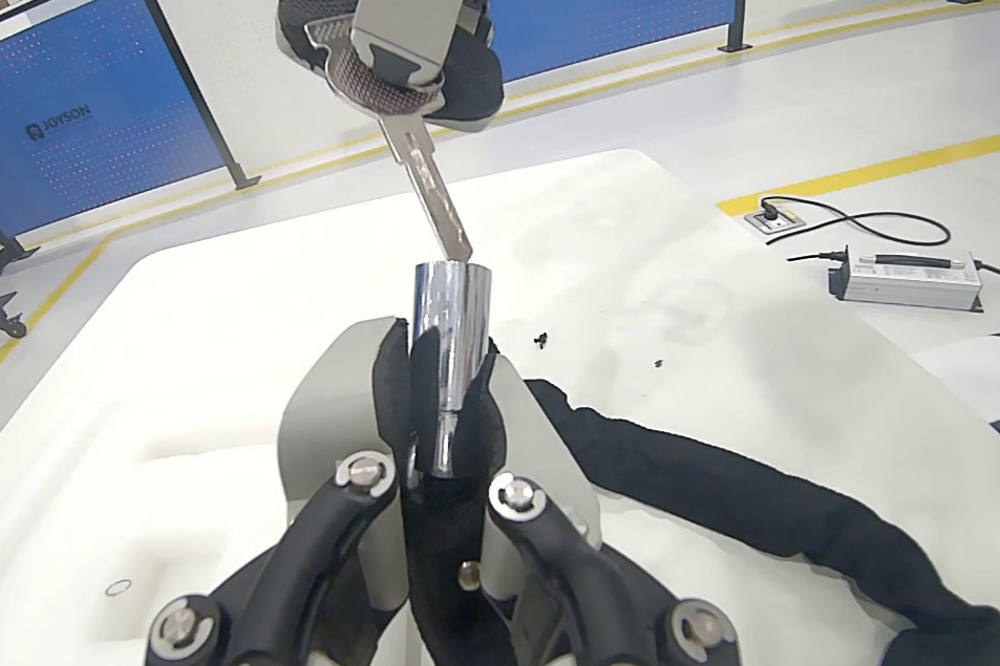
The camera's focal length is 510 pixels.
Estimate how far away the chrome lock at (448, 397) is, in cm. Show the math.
True size ~ 5.2 cm
Endpoints: (446, 475), (453, 261)
Size in the image = sqrt((453 - 446)**2 + (475 - 261)**2) = 214 px
Distance from the camera = focal length * true size / size in the image = 510 * 5.2 / 214 = 12.4 cm
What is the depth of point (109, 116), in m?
2.659
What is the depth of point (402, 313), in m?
0.392
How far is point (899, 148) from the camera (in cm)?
159.3
